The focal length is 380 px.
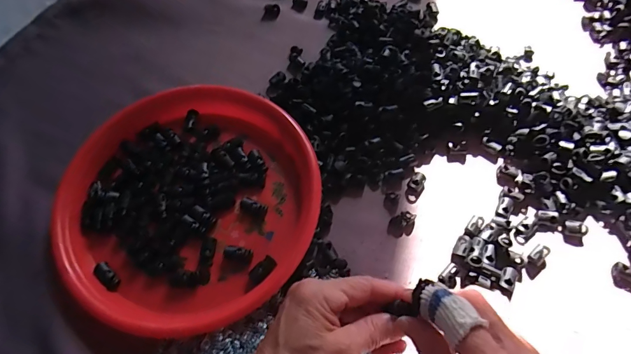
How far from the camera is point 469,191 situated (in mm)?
397

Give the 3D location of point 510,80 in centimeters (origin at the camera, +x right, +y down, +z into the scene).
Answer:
(20.8, -10.3, 41.3)

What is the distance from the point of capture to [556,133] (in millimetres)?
393

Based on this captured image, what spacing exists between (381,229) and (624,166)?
238 millimetres

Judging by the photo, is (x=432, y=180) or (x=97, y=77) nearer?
(x=432, y=180)

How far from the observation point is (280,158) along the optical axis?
0.412 meters

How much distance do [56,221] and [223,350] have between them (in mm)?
205

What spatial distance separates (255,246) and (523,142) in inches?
11.61

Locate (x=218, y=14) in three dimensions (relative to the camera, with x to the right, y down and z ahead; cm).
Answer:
(-13.4, -22.6, 51.6)

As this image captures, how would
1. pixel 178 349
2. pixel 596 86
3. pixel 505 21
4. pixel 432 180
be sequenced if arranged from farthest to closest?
1. pixel 505 21
2. pixel 596 86
3. pixel 432 180
4. pixel 178 349

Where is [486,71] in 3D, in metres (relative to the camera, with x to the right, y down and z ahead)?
(0.183, -0.114, 0.414)

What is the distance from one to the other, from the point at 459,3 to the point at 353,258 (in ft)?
1.253

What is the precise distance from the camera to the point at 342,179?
40.0cm

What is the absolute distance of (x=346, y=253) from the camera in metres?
0.370

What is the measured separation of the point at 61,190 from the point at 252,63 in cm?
25.8

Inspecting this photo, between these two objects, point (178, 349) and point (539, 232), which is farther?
point (539, 232)

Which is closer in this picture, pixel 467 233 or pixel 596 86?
pixel 467 233

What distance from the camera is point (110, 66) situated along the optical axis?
1.513 feet

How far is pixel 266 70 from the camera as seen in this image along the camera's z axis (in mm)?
468

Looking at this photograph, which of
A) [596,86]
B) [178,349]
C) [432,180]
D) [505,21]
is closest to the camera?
[178,349]

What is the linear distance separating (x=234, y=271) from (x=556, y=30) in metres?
0.495

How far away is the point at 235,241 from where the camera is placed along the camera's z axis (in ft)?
1.221

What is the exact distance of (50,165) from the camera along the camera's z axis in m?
0.418
